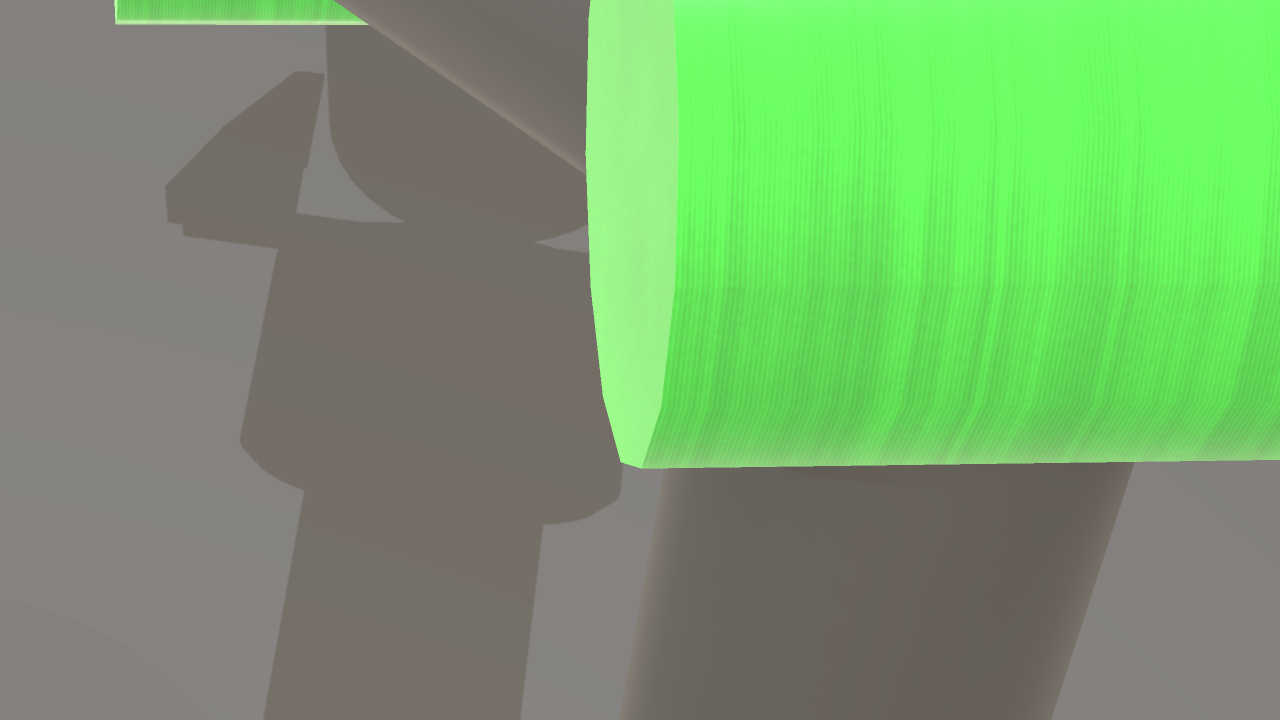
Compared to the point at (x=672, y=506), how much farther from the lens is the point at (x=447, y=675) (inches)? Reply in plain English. Around 16.9 in, I think.
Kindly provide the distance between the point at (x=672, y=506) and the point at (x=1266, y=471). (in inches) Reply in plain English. It's about 20.1 in.
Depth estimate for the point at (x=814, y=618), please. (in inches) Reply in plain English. The point at (x=814, y=618) sits about 18.1 in away.
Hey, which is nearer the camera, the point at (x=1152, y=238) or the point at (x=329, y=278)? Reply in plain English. Closer: the point at (x=1152, y=238)
